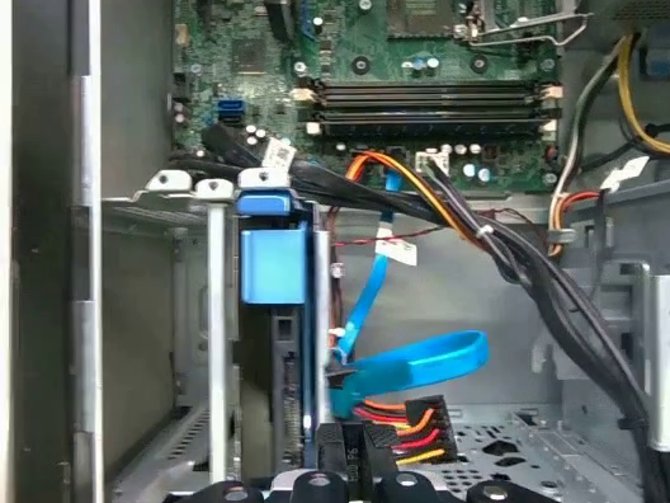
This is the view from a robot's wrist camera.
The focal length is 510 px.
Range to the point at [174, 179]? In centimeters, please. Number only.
17.8
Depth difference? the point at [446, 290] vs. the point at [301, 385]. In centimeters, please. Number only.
15.3
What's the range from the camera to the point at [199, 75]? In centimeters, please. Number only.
31.9
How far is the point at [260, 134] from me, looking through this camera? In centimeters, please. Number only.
30.7
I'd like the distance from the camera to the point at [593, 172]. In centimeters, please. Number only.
32.8
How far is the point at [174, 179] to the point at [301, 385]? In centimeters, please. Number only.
8.7
